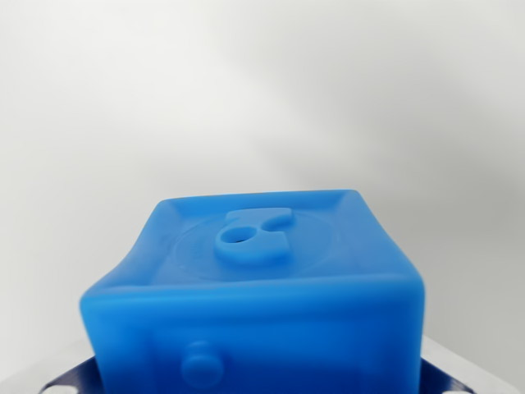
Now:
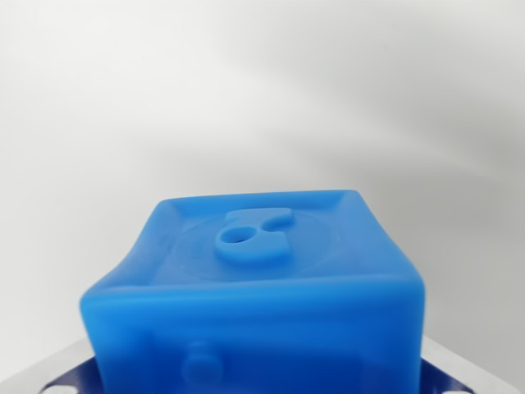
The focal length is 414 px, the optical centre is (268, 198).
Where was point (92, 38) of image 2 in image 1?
[108, 111]
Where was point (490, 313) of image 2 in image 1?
out of view
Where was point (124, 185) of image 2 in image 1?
[108, 255]
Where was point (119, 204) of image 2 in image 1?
[99, 272]
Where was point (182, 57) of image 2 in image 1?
[197, 148]
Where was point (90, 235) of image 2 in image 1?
[62, 295]
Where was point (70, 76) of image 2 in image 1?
[78, 141]
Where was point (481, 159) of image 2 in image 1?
[464, 302]
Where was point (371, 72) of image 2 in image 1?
[378, 202]
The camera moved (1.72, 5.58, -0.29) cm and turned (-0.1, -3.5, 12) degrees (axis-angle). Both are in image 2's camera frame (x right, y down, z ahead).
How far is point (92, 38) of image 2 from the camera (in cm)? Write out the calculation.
Match in image 1: (108, 111)
Lens distortion: small
With the camera's turn undone = (108, 111) rotated by (0.1, 3.5, -12) degrees = (122, 144)
Disparity in y = 144 - 38 = 106 px
Pixels from centre = 144 - 198 = -54 px
Depth = (focal length × move down - pixels from centre × move ahead) / disparity = (414 × 5.58 - (-54) × (-0.29)) / 106 = (2310.12 - 15.66) / 106 = 2294.46 / 106 = 21.6 cm
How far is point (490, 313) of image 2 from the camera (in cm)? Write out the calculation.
Match in image 1: out of view, so can't triangulate
Estimated depth ≈ 26.7 cm
